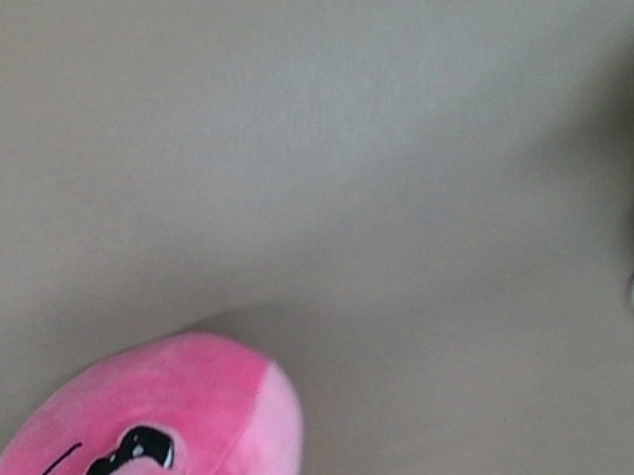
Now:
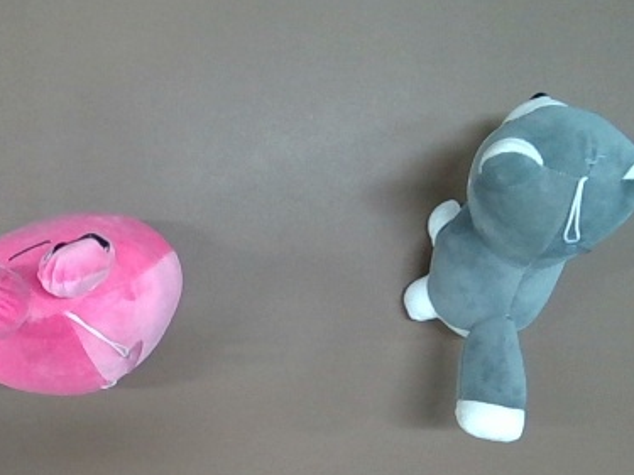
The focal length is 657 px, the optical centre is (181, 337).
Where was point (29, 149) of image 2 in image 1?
[19, 278]
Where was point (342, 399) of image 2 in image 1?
[583, 468]
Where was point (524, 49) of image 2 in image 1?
out of view
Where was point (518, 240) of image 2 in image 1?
out of view
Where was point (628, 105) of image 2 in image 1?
out of view
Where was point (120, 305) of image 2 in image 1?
out of view
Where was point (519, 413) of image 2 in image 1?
out of view
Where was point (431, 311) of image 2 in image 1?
out of view
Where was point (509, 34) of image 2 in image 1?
out of view
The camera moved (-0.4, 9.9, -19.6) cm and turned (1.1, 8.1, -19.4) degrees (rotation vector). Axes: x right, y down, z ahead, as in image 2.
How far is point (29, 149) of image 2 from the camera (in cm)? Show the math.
Match in image 1: (19, 278)
Lens distortion: small
Corrected for the turn = (19, 278) rotated by (-1.1, -8.1, 19.4) degrees = (-53, 220)
Disparity in x = -53 − 29 = -82 px
Pixels from centre = -53 − 181 = -234 px
Depth = (focal length × move right − pixels from centre × move ahead) ÷ disparity = (657 × (-0.4) − (-234) × (-19.6)) ÷ (-82) = (-262.8 − 4586.4) ÷ (-82) = -4849.2 ÷ (-82) = 59.1 cm
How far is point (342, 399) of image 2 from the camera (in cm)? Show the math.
Match in image 1: (583, 468)
Lens distortion: small
Corrected for the turn = (583, 468) rotated by (-1.1, -8.1, 19.4) degrees = (406, 576)
Disparity in y = 576 − 399 = 177 px
Pixels from centre = 576 − 337 = 239 px
Depth = (focal length × move down − pixels from centre × move ahead) ÷ disparity = (657 × 9.9 − 239 × (-19.6)) ÷ 177 = (6504.3 − (-4684.4)) ÷ 177 = 11188.7 ÷ 177 = 63.2 cm
